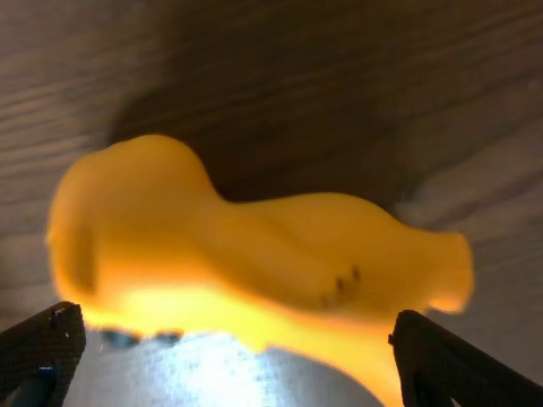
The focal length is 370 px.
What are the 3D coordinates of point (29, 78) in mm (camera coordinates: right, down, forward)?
(-105, -55, 149)

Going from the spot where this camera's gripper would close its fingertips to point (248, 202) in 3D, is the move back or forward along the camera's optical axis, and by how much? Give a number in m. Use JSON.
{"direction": "forward", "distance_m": 0.070}

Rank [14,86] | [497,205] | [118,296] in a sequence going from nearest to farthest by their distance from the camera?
[118,296]
[14,86]
[497,205]

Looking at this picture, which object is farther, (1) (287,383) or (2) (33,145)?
(1) (287,383)

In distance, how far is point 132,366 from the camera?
173mm

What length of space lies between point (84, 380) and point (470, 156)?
0.684 feet

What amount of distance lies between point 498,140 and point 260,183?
0.341ft

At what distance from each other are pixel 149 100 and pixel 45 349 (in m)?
0.111

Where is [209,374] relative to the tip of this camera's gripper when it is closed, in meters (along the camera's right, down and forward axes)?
(-0.020, 0.049, 0.081)

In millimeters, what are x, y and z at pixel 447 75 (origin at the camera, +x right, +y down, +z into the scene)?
(74, -54, 162)

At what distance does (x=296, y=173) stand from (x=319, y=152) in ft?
0.044

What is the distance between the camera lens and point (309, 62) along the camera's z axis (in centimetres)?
15.7

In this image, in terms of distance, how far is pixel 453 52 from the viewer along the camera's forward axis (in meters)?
0.161

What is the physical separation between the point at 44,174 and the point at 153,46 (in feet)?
0.246

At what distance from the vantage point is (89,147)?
156mm

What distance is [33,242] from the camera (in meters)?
0.160

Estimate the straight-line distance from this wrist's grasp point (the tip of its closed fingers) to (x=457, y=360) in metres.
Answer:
0.050

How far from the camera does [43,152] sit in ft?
0.507

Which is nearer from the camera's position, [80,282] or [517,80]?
[80,282]

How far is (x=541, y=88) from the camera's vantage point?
0.542 feet

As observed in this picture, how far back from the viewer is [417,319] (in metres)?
0.090

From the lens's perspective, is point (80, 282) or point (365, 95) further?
point (365, 95)

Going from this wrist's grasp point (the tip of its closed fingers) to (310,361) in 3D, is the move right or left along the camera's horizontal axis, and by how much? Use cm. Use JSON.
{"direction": "right", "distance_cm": 2.8}

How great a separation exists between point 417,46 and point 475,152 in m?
0.052

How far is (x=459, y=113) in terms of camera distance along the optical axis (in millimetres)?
165

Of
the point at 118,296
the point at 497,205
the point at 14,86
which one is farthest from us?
the point at 497,205

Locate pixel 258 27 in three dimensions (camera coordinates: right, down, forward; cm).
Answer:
(-0.6, -7.4, 15.3)
